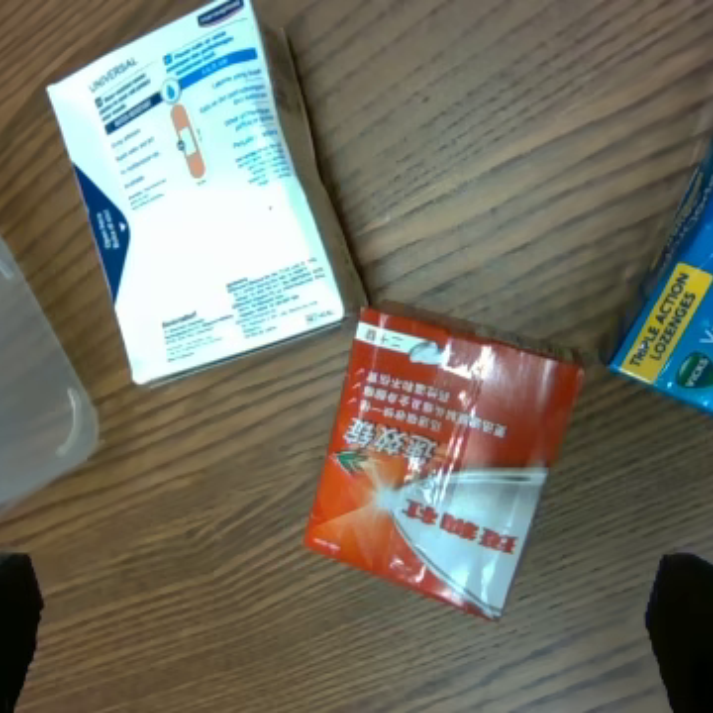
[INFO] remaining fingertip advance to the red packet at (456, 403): 105 mm
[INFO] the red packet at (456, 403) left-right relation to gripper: right
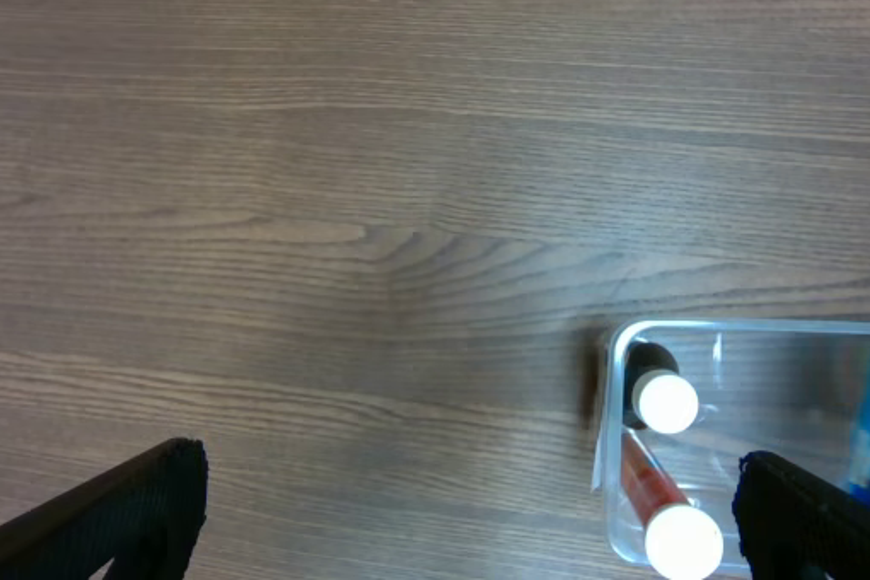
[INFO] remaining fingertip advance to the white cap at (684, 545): 100 mm
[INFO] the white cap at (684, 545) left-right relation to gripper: right
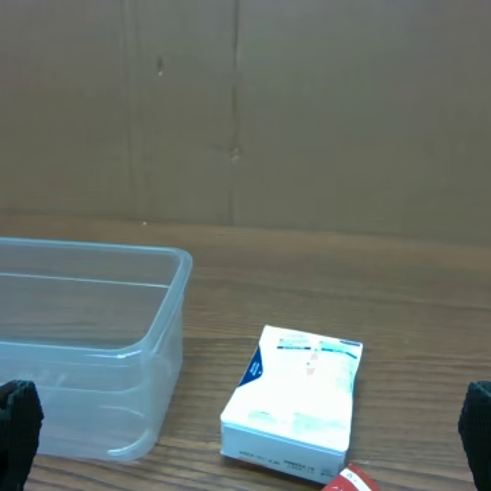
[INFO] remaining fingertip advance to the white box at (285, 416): 139 mm
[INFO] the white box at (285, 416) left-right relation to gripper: right
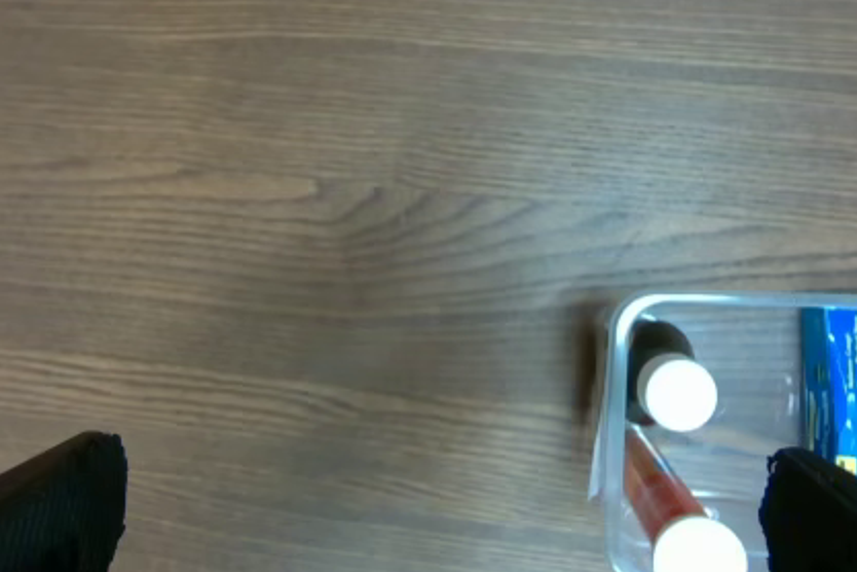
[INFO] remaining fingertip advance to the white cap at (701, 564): 99 mm
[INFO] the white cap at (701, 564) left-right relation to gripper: right
